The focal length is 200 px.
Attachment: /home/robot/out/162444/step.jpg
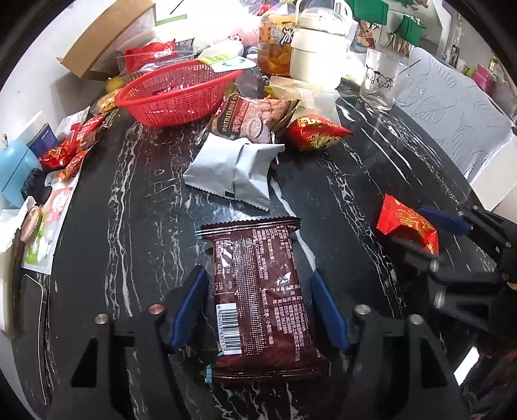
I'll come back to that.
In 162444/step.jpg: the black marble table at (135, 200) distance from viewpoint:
15.7 cm
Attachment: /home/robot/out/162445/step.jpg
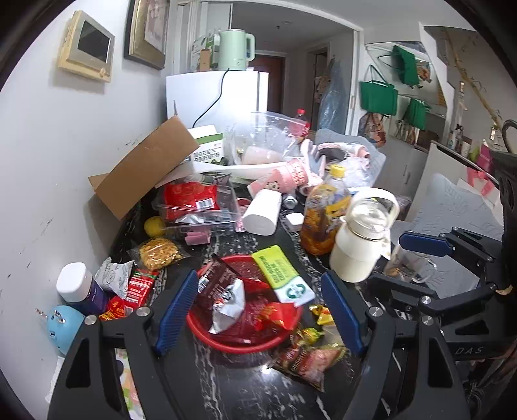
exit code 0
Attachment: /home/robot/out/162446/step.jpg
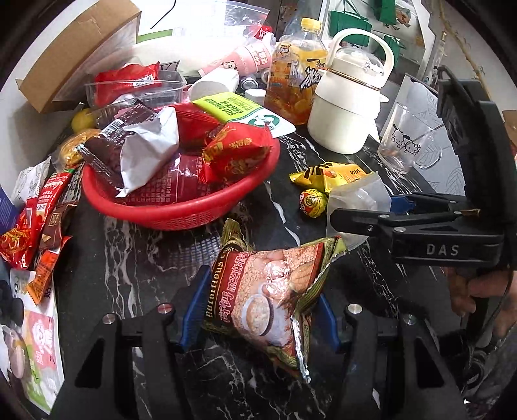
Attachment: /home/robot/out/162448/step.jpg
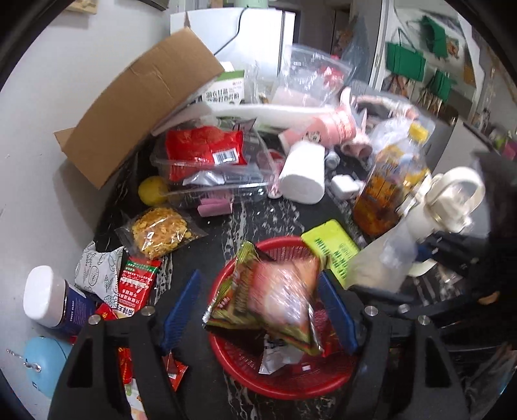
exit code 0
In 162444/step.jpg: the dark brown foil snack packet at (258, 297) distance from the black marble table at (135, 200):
14.0 cm
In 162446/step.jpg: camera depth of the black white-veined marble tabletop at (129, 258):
13.9 cm
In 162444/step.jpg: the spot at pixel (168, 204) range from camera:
15.4 cm
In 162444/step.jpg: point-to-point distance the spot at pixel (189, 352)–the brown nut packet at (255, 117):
18.4 cm
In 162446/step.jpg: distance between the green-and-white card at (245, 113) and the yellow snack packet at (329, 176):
10.3 cm
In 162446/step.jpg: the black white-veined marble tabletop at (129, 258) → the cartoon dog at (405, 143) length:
38.7 cm
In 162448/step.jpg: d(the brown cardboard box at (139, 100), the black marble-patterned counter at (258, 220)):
25.2 cm
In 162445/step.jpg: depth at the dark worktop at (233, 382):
21.3 cm
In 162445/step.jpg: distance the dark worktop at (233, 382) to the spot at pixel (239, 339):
7.1 cm
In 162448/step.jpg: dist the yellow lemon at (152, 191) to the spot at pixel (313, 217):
27.9 cm
